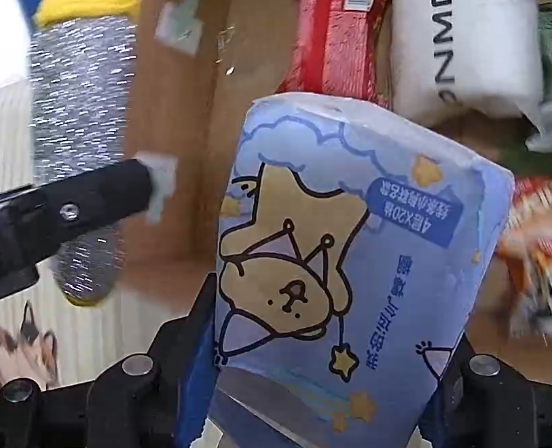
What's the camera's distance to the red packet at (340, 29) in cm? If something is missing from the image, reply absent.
24.4 cm
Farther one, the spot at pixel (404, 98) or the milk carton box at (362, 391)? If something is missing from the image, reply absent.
absent
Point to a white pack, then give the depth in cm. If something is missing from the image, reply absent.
(469, 36), 17.9 cm
